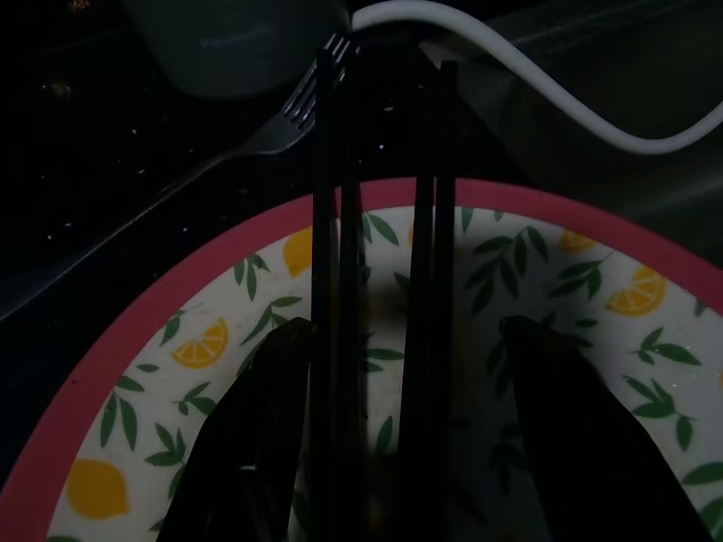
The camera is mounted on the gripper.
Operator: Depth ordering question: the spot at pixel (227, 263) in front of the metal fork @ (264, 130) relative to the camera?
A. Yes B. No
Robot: A
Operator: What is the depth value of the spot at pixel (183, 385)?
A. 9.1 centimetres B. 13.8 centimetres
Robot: B
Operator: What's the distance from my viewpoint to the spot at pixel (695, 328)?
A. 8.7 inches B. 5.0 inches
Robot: B
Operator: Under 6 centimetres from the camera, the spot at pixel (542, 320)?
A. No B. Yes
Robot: A
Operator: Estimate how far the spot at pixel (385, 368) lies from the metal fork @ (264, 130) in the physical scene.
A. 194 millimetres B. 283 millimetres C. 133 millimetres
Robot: C
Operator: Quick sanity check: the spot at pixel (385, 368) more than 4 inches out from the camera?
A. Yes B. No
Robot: A
